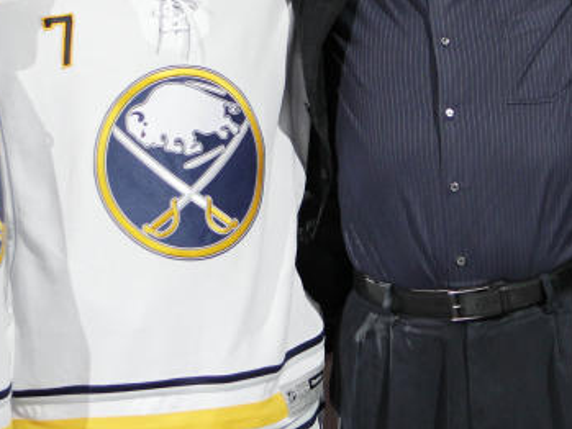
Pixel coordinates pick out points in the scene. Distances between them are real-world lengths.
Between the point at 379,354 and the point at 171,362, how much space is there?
0.34m

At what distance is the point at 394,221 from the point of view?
2745 millimetres

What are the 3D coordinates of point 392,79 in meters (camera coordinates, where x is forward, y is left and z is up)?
(2.76, -0.17, 0.22)

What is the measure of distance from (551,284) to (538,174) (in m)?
0.18

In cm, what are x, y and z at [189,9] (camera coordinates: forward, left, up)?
(268, 15, 32)

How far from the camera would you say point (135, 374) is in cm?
266

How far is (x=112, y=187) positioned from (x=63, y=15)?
0.93 ft

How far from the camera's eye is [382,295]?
2773mm

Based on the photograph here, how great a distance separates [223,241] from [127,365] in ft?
0.79

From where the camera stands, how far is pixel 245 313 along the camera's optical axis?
8.79 feet

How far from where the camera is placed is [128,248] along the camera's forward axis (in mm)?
2623

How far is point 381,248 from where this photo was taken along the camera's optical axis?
9.07 ft

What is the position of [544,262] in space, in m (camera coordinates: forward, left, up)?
(2.73, -0.41, -0.08)

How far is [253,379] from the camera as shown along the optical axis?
2.71 meters

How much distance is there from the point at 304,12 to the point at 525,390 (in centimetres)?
70

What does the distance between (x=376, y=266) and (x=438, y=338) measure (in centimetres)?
16

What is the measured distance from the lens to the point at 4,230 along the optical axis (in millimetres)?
2515

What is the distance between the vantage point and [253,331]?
2698 mm
